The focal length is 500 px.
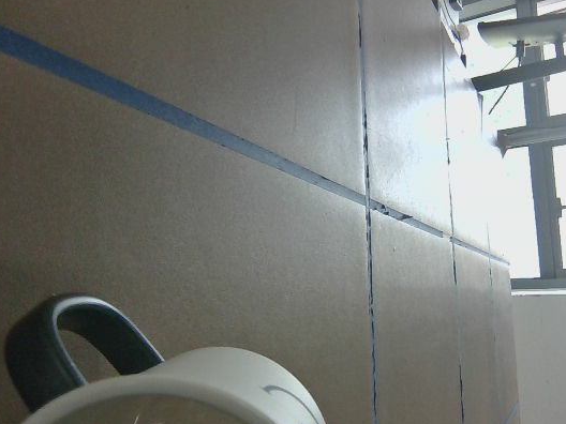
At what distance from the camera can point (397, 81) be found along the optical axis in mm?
615

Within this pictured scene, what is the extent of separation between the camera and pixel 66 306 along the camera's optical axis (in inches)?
6.85

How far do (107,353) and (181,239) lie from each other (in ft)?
0.257

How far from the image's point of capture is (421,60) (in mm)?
730

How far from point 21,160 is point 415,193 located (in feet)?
1.731

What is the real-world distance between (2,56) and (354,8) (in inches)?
15.57

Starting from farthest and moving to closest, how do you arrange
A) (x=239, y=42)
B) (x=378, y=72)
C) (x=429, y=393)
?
(x=429, y=393)
(x=378, y=72)
(x=239, y=42)

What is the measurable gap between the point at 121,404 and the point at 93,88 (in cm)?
13.4

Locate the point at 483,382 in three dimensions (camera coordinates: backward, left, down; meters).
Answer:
(-0.936, -0.386, 0.329)

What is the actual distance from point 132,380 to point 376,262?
0.396 meters

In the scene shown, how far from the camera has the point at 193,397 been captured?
0.408ft

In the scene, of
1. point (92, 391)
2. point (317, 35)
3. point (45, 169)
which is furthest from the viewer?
point (317, 35)

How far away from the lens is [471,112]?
105.8cm

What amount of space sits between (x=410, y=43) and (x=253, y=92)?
42.5cm

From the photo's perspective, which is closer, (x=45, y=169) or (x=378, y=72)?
(x=45, y=169)

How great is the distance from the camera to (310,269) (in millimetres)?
375

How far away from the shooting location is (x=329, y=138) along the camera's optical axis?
0.428m

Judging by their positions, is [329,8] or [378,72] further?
[378,72]

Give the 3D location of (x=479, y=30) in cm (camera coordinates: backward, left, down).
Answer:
(-111.4, -43.8, -40.4)

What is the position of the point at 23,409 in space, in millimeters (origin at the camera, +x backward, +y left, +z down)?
(-178, 94, 71)

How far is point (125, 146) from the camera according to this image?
0.232 meters

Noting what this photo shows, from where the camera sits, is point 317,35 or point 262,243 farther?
point 317,35

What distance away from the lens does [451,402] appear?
2.312 feet
